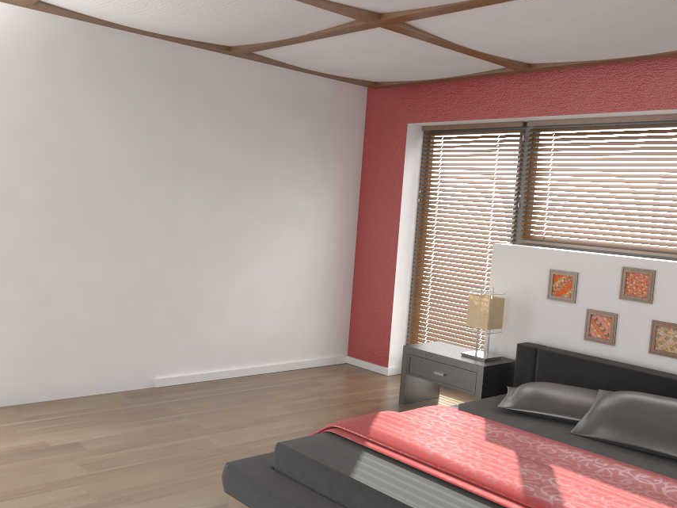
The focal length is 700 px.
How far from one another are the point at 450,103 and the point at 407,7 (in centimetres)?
208

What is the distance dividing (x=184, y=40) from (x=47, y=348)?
2.15 meters

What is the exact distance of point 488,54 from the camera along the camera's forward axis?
14.1 feet

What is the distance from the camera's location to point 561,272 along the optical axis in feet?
15.2

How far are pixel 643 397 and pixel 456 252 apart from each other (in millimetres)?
2248

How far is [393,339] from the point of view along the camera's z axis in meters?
5.93

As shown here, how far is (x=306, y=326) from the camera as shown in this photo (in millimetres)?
5928

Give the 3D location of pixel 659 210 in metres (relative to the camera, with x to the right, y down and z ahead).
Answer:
(2.01, -0.27, 4.47)

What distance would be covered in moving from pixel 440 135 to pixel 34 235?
325cm

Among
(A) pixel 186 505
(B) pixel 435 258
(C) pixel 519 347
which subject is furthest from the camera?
(B) pixel 435 258

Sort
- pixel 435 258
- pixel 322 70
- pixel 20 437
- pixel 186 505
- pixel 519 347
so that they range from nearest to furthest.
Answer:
pixel 186 505 → pixel 20 437 → pixel 519 347 → pixel 322 70 → pixel 435 258

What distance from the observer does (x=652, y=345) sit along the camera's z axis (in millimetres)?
4215

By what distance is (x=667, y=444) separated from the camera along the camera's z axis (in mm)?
3332

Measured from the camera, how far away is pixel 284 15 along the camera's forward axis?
365 centimetres

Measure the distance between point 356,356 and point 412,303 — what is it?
721mm

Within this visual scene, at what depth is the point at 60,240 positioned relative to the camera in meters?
4.44

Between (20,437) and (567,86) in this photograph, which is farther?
(567,86)

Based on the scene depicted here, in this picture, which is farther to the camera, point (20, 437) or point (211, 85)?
point (211, 85)

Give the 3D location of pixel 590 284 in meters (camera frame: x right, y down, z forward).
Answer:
(1.60, 0.20, 4.51)

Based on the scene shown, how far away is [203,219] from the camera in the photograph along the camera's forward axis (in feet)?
16.9

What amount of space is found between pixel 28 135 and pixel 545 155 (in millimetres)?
3461

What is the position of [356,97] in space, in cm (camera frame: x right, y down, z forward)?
(16, -135, 605)
